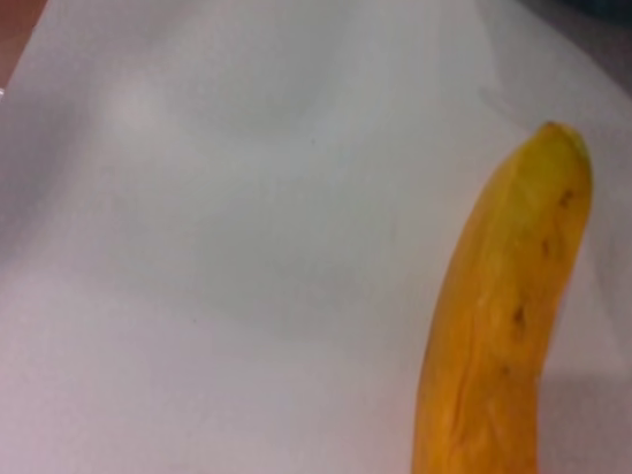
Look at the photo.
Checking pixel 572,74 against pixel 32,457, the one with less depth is pixel 32,457.
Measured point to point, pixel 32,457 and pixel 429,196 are 18.3 centimeters apart.
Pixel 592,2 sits 30.1 centimeters from the camera.
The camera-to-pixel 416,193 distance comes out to 29.5 centimeters.
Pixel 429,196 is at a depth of 29.5 centimeters.
